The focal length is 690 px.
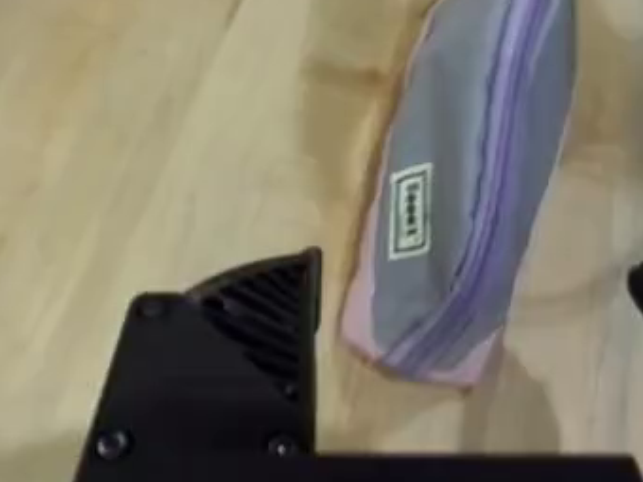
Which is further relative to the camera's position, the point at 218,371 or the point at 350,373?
the point at 350,373

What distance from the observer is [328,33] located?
372 millimetres

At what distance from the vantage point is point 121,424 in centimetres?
13.2

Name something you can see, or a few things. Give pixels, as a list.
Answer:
- bag (469, 191)

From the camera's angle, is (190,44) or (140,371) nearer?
(140,371)

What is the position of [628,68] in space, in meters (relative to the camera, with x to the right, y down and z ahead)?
(0.178, -0.100, 0.395)

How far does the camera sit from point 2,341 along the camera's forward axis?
30.3cm

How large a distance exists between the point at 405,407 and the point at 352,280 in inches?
2.48

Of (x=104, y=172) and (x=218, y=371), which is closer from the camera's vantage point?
(x=218, y=371)

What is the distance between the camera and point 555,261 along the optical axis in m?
0.351

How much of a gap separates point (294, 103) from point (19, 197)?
141mm

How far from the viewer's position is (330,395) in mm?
316

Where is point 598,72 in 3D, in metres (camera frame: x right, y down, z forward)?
(0.159, -0.097, 0.391)

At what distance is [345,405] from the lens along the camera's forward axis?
12.43 inches

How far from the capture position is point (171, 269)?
0.322 meters

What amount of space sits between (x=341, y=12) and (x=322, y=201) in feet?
0.371

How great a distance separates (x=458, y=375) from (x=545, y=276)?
0.083 m

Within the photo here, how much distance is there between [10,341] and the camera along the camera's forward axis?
0.303 m
